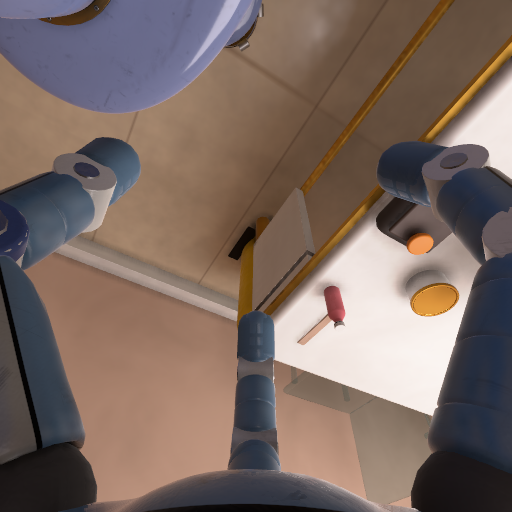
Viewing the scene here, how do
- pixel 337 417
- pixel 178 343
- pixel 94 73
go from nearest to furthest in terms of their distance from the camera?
pixel 94 73, pixel 178 343, pixel 337 417

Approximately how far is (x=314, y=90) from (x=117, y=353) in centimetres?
136.9

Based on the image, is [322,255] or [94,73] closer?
[94,73]

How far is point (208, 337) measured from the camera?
182.0 centimetres

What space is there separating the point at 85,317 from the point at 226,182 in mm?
886

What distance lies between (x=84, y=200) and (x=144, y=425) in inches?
58.92

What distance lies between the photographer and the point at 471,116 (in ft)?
2.10

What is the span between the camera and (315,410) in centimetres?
185.8

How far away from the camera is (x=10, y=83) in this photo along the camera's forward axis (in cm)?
128.4

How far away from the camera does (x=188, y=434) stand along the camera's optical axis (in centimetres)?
141.7

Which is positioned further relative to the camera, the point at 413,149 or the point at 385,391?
the point at 385,391

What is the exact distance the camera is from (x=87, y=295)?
1616mm

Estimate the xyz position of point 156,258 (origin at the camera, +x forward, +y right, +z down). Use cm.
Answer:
(182.4, -53.7, 1.3)

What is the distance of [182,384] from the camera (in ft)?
5.11

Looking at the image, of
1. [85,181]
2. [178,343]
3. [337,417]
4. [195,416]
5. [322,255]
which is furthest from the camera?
[337,417]

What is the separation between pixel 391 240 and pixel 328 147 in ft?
2.44

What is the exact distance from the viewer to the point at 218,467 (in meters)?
1.39

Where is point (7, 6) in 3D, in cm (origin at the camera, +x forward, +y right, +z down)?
(30.2, -22.2, -22.2)

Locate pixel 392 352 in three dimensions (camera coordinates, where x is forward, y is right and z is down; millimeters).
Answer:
(1106, 446, 316)

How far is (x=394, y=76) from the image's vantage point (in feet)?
3.55

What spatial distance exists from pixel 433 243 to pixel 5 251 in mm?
802

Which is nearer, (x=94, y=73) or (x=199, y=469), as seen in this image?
(x=94, y=73)

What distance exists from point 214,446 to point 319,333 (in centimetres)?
78.7
